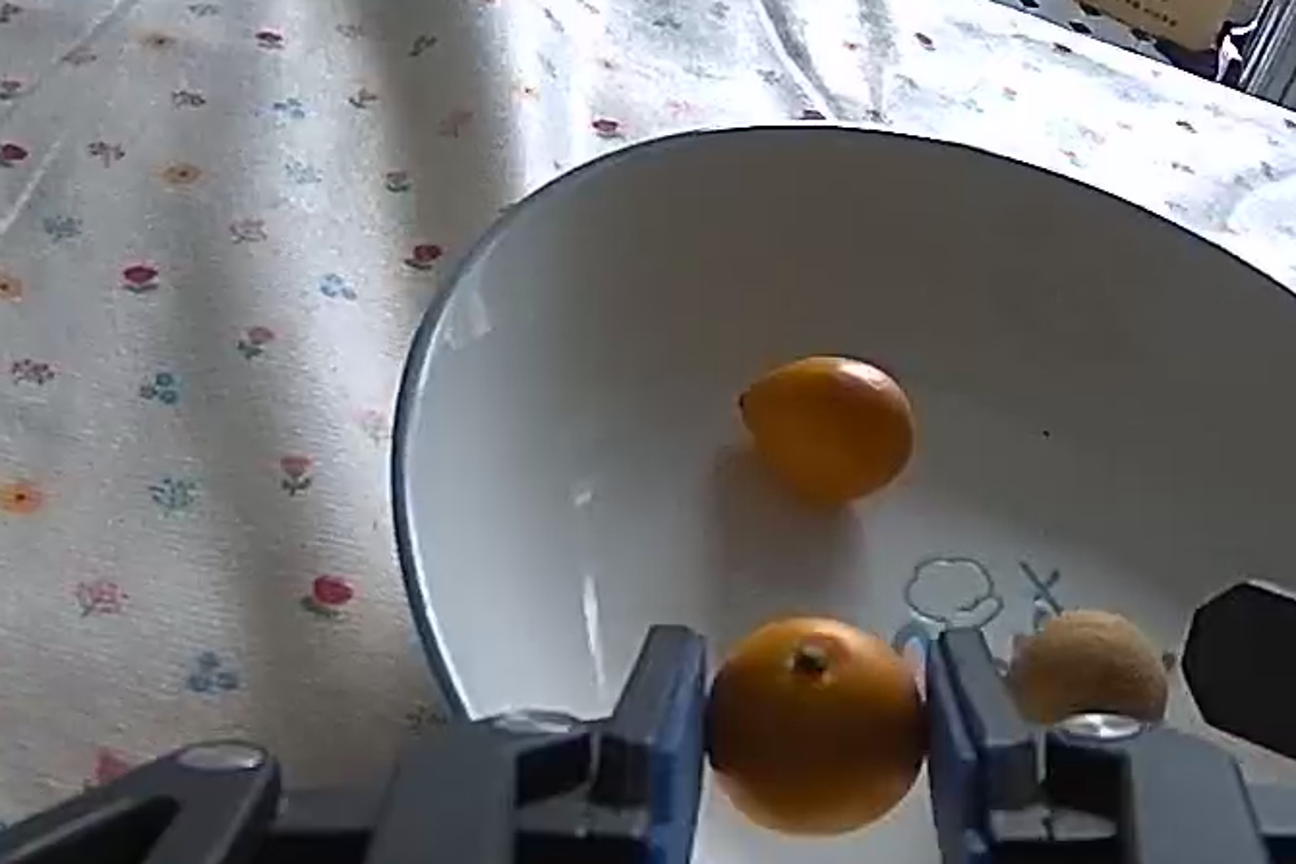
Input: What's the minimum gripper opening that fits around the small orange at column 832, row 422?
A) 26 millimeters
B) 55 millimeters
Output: A
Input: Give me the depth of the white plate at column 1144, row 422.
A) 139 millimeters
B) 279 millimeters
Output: B
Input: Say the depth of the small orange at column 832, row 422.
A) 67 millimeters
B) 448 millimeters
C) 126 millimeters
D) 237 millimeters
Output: D
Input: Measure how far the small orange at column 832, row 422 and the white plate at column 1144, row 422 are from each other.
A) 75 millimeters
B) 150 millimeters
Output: A
